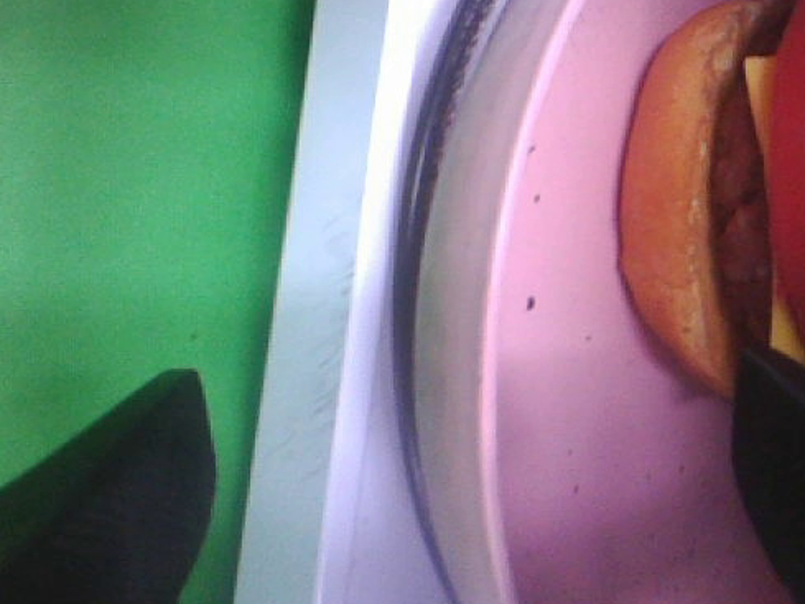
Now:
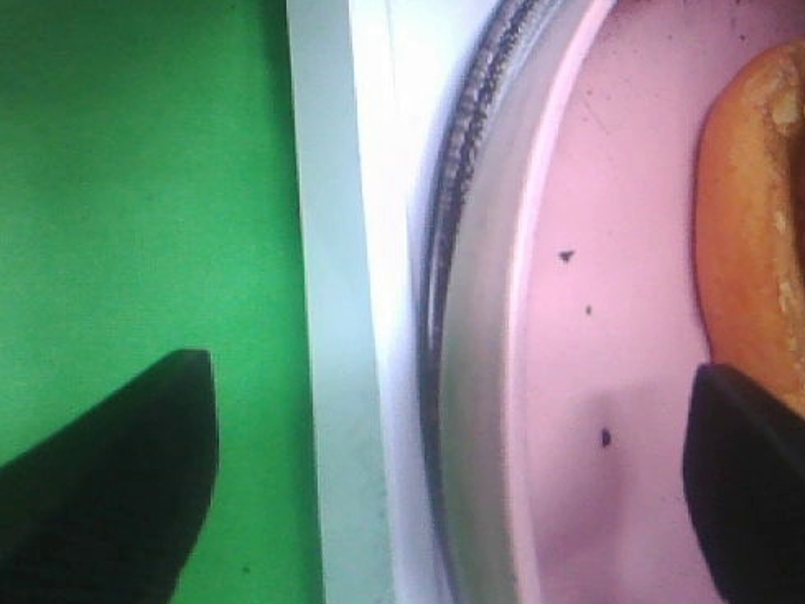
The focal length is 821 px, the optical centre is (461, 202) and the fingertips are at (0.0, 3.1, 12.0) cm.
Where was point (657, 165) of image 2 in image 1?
[615, 88]
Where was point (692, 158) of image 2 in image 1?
[636, 86]
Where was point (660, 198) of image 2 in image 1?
[611, 115]
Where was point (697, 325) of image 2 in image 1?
[613, 225]
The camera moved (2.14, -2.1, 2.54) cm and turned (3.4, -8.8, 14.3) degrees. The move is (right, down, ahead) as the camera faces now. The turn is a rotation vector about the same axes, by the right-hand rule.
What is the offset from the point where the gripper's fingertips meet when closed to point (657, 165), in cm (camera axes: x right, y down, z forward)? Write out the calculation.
Match in image 1: (615, 88)
Lens distortion: small
Without the rotation = (615, 88) rotated by (-3.4, 8.8, -14.3) degrees = (719, 82)
Shift in y = 82 − 165 = -83 px
Pixels from centre = 82 − 202 = -120 px
Depth = (focal length × move down − pixels from centre × move ahead) / shift = (821 × (-2.1) − (-120) × 2.54) / (-83) = (-1724.1 − (-304.8)) / (-83) = -1419.3 / (-83) = 17.1 cm
Right of the camera = (x − centre x) × depth / focal length = (657 − 461) × 17.1 / 821 = 4.1 cm
Down from the camera = (y − centre y) × depth / focal length = (165 − 202) × 17.1 / 821 = -0.8 cm
Offset = (right, down, depth) − fingertips = (4.1, -0.8, 17.1) − (0.0, 3.1, 12.0) = (4.1, -3.9, 5.1) cm
Between the fingers? no
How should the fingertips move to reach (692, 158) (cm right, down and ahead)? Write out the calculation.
Match in image 1: (636, 86)
Lens distortion: small
Without the rotation = (636, 86) rotated by (-3.4, 8.8, -14.3) degrees = (740, 74)
Shift in y = 74 − 158 = -84 px
Pixels from centre = 74 − 202 = -128 px
Depth = (focal length × move down − pixels from centre × move ahead) / shift = (821 × (-2.1) − (-128) × 2.54) / (-84) = (-1724.1 − (-325.12)) / (-84) = -1398.98 / (-84) = 16.7 cm
Right of the camera = (x − centre x) × depth / focal length = (692 − 461) × 16.7 / 821 = 4.7 cm
Down from the camera = (y − centre y) × depth / focal length = (158 − 202) × 16.7 / 821 = -0.9 cm
Offset = (right, down, depth) − fingertips = (4.7, -0.9, 16.7) − (0.0, 3.1, 12.0) = (4.7, -4.0, 4.7) cm
Between the fingers? no
